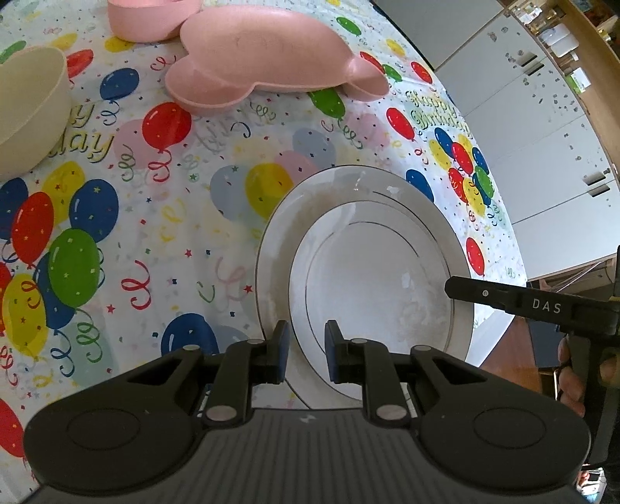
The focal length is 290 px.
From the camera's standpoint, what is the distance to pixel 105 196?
0.17 meters

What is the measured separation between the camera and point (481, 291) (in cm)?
18.1

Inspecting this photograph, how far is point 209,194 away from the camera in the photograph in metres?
0.20

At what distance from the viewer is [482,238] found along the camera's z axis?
1.101 feet

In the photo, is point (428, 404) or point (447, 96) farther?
point (447, 96)

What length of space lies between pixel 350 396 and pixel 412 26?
99.52 inches

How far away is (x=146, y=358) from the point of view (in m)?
0.16

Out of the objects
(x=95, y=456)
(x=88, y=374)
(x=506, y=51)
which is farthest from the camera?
(x=506, y=51)

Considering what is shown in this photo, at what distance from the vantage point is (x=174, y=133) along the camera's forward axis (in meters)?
0.20

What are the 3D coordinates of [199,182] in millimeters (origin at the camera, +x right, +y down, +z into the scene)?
(-81, -57, 203)

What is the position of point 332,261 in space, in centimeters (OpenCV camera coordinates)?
(1.8, 0.2, 20.1)

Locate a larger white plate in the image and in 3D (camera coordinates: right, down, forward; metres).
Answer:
(310, 202), at (0.002, -0.038, 0.195)

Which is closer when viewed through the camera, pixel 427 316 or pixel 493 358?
pixel 427 316

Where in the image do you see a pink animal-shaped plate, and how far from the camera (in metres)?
[263, 50], 0.263 metres

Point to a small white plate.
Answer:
(371, 287)

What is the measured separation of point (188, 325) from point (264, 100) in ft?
0.69

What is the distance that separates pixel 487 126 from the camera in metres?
1.52

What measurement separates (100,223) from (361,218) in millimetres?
193

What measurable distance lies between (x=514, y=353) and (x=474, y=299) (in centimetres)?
189.1

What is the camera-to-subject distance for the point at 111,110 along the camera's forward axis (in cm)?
18.2

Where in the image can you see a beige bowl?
(27, 108)
